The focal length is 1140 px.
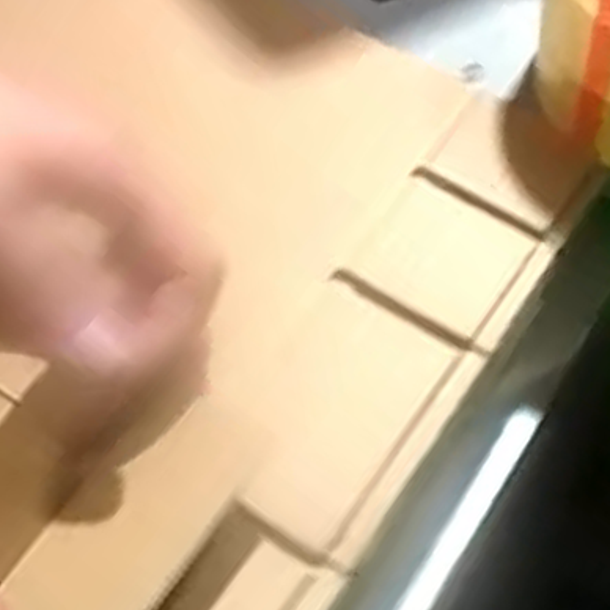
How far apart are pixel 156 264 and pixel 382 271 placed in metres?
0.125

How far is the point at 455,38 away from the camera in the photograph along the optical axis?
20.90 inches

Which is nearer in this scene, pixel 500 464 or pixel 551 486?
pixel 500 464

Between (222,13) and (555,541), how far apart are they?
86.5 centimetres

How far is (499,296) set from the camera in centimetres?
45.1

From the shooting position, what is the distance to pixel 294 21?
1.761ft

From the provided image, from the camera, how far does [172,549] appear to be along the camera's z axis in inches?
16.33

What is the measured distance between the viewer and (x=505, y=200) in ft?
1.550

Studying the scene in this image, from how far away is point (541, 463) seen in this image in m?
1.261

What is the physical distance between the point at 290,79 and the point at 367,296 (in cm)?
11.7

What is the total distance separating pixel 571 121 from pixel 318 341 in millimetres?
148

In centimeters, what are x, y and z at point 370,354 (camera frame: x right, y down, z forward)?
(2.6, 1.9, 44.8)

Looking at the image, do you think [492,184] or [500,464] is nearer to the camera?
[492,184]

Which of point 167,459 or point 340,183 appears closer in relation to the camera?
point 167,459

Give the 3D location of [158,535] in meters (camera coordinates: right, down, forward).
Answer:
(-0.053, 0.083, 0.416)

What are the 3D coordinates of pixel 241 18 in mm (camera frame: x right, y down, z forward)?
(-30, -134, 538)

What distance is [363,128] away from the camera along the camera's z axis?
496mm

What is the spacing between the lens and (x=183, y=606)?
15.90 inches

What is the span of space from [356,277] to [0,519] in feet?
0.537

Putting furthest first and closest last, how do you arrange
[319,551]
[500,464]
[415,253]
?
[500,464] → [415,253] → [319,551]

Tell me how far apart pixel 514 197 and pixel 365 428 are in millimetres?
119

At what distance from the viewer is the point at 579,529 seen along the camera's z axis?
1231 millimetres

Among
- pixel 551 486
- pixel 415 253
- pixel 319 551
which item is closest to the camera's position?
pixel 319 551
